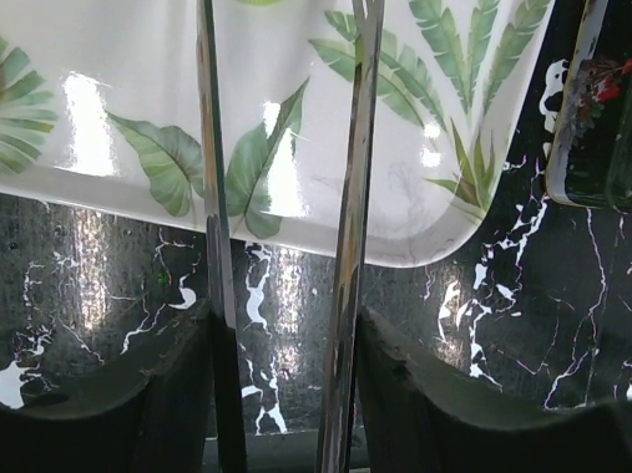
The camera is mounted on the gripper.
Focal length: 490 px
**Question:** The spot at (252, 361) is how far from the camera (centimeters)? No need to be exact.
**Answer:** Its depth is about 25 cm.

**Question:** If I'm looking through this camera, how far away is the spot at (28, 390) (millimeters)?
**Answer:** About 225 mm from the camera.

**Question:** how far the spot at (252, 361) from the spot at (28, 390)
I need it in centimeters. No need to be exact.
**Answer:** Straight line: 11 cm.

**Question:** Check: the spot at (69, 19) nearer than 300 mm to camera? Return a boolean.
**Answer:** true

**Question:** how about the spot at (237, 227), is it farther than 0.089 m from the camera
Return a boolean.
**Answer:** true

